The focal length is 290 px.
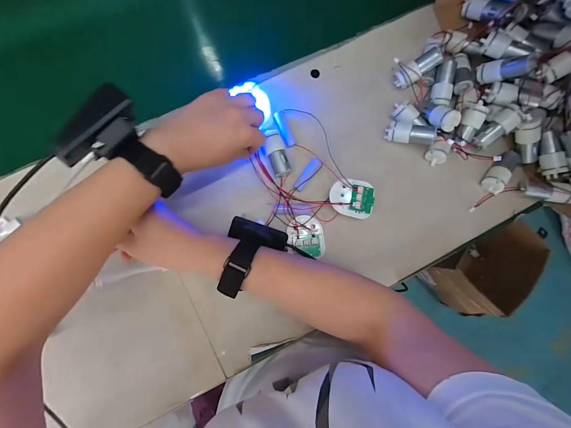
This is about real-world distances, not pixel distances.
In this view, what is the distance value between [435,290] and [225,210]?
0.941m

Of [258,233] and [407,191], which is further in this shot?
[407,191]

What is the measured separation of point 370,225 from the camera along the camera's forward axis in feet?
1.646

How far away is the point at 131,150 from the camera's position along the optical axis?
0.245 m

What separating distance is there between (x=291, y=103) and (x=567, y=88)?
35.2 cm

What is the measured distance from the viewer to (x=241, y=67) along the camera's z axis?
724 mm

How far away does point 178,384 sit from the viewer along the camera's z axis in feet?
1.220

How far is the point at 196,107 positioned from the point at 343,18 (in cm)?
53.3

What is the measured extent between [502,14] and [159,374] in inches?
25.79

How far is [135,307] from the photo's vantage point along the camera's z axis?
0.359m

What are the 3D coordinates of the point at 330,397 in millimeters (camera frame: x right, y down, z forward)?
(33, 137, 217)

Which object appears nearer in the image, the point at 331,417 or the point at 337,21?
the point at 331,417

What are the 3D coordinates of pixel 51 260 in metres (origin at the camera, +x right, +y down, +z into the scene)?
(-0.161, 0.032, 0.200)

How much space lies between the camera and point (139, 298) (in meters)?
0.364

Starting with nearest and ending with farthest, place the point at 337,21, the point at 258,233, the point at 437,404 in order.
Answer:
the point at 437,404 → the point at 258,233 → the point at 337,21

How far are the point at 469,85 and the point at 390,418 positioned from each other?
1.361ft

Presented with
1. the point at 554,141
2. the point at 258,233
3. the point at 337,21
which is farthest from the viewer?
the point at 337,21

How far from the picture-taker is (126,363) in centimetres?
34.3

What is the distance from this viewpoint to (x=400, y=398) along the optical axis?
0.688 ft

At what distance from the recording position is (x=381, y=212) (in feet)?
1.604

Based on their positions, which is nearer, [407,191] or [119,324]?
[119,324]

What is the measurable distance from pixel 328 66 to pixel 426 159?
0.193 m

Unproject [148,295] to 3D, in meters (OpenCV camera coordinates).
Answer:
(-0.176, 0.106, 0.375)
